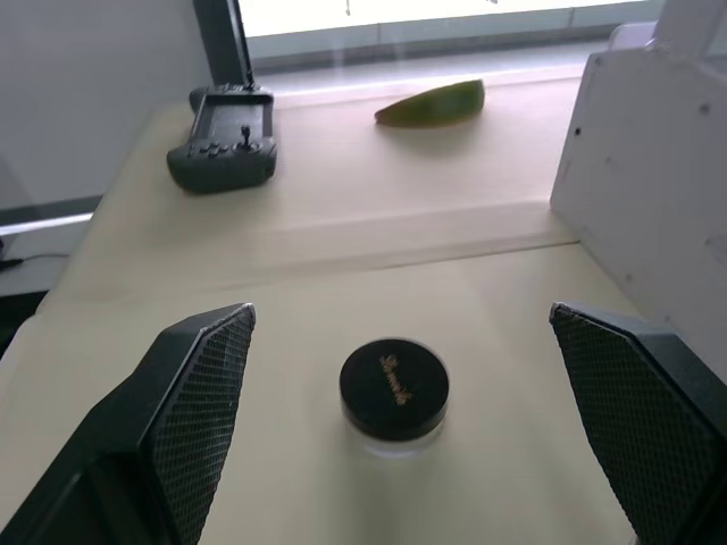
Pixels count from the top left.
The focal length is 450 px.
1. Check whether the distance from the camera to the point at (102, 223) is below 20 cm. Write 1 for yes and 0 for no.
0
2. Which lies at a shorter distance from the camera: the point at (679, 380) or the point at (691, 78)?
point at (679, 380)
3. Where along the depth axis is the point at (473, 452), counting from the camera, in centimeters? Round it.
21
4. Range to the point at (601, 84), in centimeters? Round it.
27
